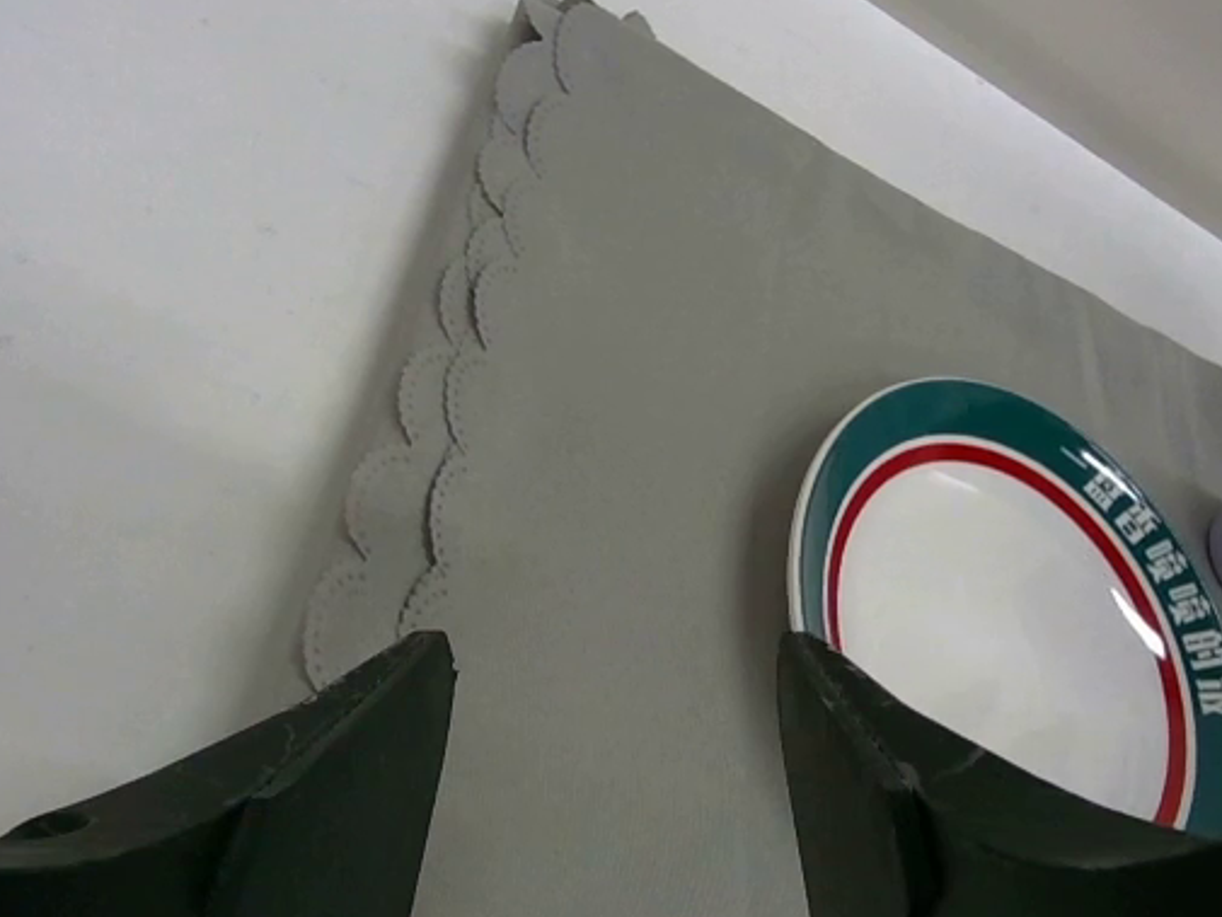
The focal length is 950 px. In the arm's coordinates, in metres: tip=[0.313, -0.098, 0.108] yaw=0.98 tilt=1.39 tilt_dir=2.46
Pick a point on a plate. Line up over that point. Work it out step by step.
Plate: pixel (1024, 598)
Spot straight below the gripper: (460, 787)
Gap right in the image ~ 0.196 m
Gap up in the image ~ 0.085 m
Image right, in the arm's axes = (cos(yaw), sin(yaw)) = (cos(0.98), sin(0.98)) = (0.557, 0.830)
Image up, in the arm's axes = (-sin(yaw), cos(yaw)) = (-0.830, 0.557)
Move = gap right * image right + gap up * image up = 0.196 * (0.557, 0.830) + 0.085 * (-0.830, 0.557) = (0.039, 0.210) m
New position = tip + move = (0.313, -0.098) + (0.039, 0.210) = (0.352, 0.112) m
Length of the move = sqrt(0.039**2 + 0.210**2) = 0.214 m
Lined up to begin with (within 0.02 m)? 0.214 >= 0.02, so no
